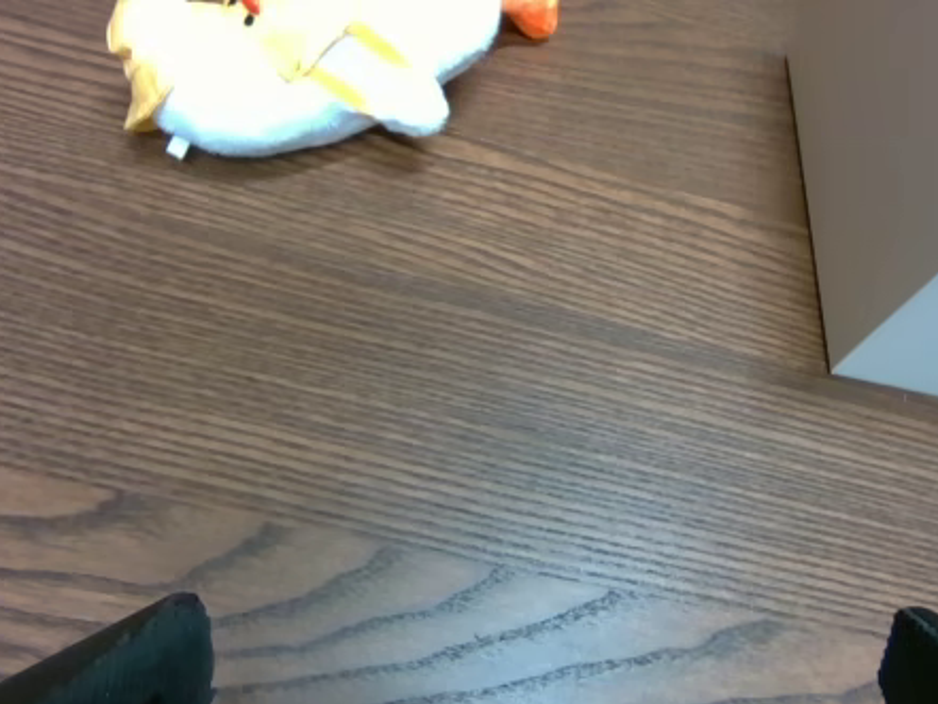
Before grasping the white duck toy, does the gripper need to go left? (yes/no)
yes
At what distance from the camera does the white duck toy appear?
8.4 inches
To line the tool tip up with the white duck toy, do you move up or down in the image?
up
